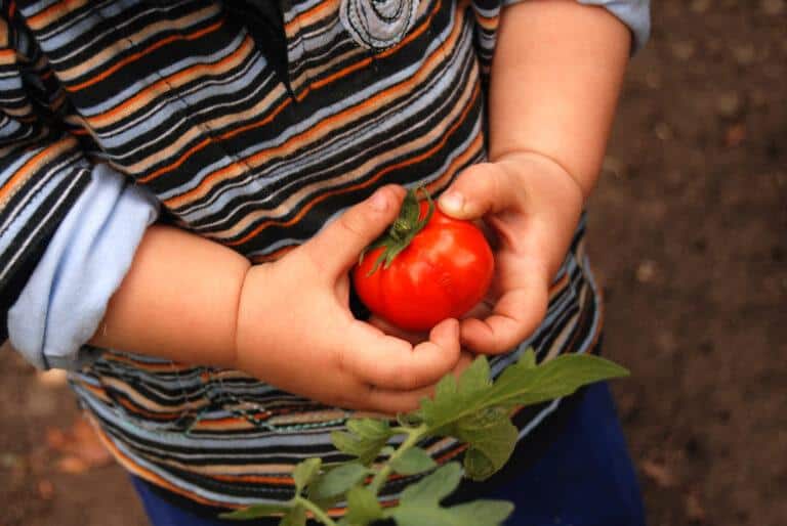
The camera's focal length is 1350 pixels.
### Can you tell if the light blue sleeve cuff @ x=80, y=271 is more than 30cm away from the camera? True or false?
True.

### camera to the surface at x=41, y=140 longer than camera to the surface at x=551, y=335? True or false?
False.

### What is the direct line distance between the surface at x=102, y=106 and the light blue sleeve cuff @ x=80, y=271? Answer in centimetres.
7.2cm or so.

